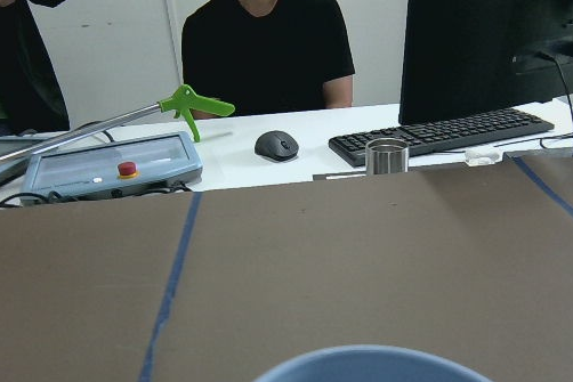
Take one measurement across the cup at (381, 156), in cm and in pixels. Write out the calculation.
Real size ≈ 5.5 cm
Opposite edges: (365, 156), (408, 156)
Size in pixels = 408 − 365 = 43 px
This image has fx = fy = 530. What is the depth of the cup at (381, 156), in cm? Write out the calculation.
Depth = focal length × real size / size in pixels = 530 × 5.5 / 43 = 67.8 cm
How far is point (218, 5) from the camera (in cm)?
143.2
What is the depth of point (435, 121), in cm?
72.5
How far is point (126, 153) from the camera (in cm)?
100.8
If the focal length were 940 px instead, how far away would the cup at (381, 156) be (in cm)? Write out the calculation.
Depth = focal length × real size / size in pixels = 940 × 5.5 / 43 = 120.2 cm
